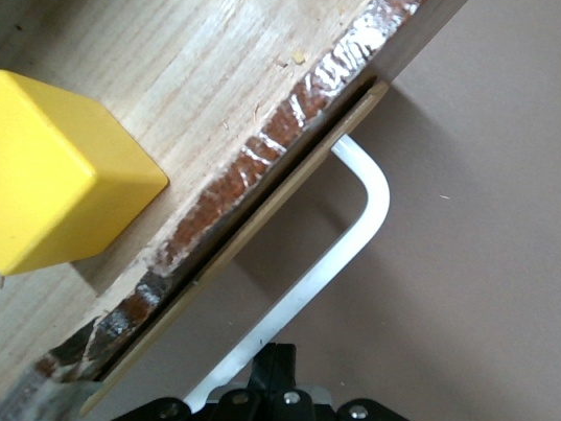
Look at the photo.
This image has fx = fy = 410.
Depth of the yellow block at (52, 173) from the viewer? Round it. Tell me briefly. The depth of the yellow block at (52, 173) is 0.14 m.
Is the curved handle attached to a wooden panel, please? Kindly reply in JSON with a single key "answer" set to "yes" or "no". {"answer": "yes"}
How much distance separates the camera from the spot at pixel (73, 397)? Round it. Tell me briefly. The spot at pixel (73, 397) has a depth from the camera of 0.12 m.
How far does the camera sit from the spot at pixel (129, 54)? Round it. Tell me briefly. The camera sees the spot at pixel (129, 54) at a depth of 0.19 m.
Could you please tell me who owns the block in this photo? I'm sorry, but the photo doesn't show who owns the block.
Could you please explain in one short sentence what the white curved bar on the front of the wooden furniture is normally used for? It is a handle, normally used for pulling a drawer or door open.
